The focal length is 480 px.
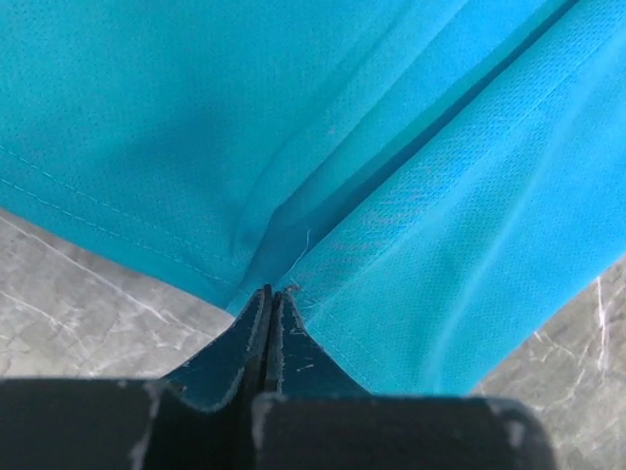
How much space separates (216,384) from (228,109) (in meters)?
0.090

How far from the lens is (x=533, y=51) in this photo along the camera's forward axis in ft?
0.519

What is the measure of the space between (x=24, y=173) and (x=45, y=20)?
42 millimetres

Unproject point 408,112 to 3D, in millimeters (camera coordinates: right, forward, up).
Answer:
(31, 158, 40)

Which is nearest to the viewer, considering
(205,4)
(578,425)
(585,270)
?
(205,4)

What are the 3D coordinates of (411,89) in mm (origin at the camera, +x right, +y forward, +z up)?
(32, 155, 47)

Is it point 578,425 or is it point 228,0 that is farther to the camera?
point 578,425

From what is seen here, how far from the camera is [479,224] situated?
0.176 m

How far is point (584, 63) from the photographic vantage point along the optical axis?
162 millimetres

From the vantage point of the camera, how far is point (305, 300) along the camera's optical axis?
16.1cm

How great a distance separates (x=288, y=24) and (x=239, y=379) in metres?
0.101

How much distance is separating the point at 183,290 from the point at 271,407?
0.138 meters

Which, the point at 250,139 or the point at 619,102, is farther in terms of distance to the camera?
the point at 619,102

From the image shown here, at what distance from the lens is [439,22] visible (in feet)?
0.489

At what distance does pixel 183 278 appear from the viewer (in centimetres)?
16.1

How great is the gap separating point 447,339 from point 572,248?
0.204 ft

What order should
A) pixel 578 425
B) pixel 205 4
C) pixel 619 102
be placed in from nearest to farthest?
pixel 205 4 < pixel 619 102 < pixel 578 425

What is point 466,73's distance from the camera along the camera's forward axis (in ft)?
0.518

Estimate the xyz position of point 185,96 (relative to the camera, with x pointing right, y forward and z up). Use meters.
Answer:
(-0.037, 0.136, 0.040)

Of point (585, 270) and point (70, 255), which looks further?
point (585, 270)

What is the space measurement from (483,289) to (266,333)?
11.4cm

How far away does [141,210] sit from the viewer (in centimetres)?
14.7

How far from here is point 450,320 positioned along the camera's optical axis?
190mm
